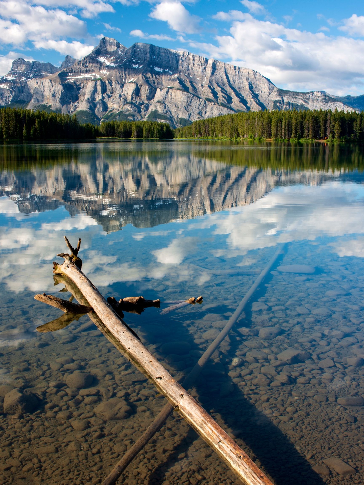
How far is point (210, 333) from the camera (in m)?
6.688
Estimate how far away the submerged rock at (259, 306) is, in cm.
782.4
